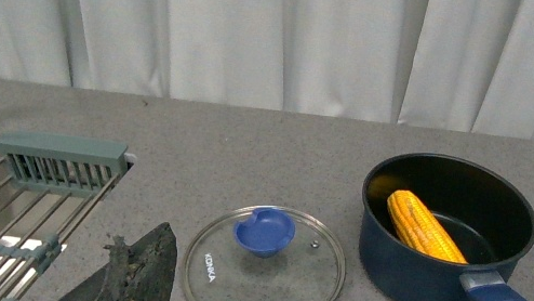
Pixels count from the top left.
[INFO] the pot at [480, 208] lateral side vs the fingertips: right
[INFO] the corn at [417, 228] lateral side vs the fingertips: right
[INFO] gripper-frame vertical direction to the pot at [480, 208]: down
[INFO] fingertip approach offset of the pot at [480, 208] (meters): 0.319
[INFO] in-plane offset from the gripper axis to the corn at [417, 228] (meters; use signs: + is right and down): 0.095, 0.208
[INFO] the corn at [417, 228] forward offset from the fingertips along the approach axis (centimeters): 26.1
